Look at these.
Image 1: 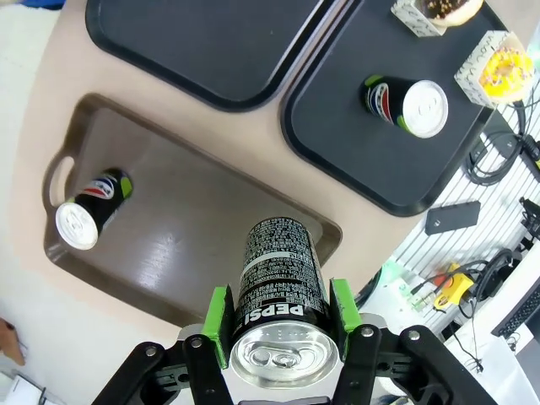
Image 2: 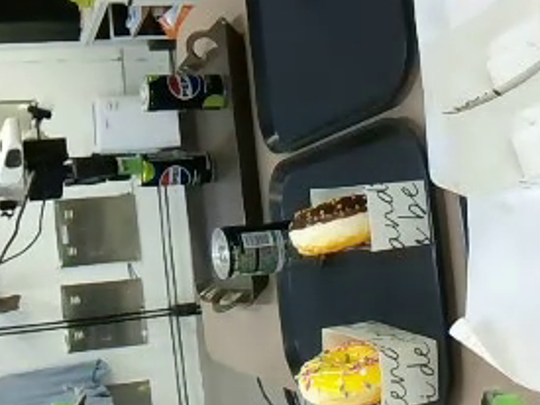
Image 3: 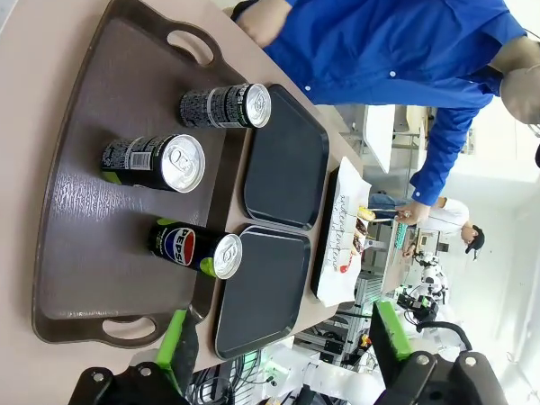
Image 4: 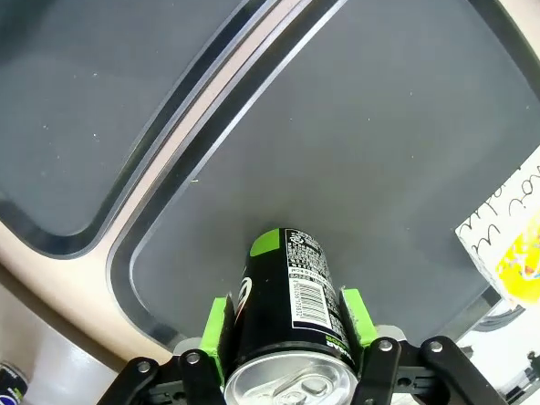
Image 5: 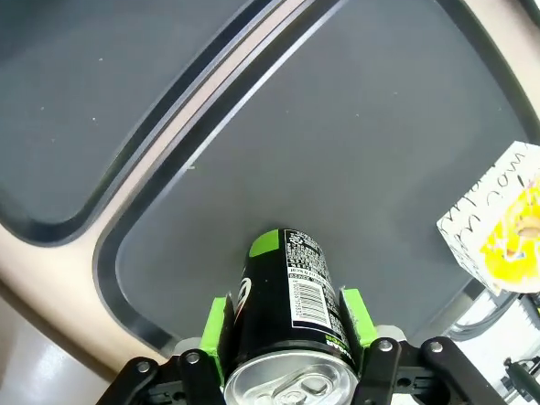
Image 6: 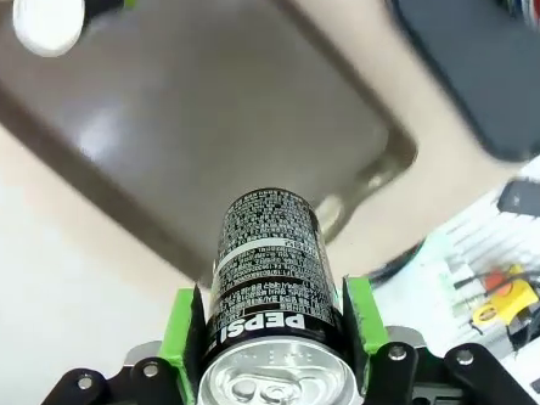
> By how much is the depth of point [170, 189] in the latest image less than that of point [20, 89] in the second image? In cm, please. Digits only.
382.8
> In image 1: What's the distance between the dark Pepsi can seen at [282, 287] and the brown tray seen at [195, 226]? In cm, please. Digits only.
30.0
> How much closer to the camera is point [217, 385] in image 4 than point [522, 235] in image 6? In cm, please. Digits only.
58.3
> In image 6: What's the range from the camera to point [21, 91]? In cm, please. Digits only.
37.9
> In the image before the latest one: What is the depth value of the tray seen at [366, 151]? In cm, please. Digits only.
20.7
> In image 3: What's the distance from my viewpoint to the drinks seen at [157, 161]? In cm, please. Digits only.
26.2
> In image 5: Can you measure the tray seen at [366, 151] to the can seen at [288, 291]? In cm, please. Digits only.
12.1
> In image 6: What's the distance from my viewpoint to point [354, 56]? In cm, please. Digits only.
36.2
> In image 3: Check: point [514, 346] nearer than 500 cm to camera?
yes
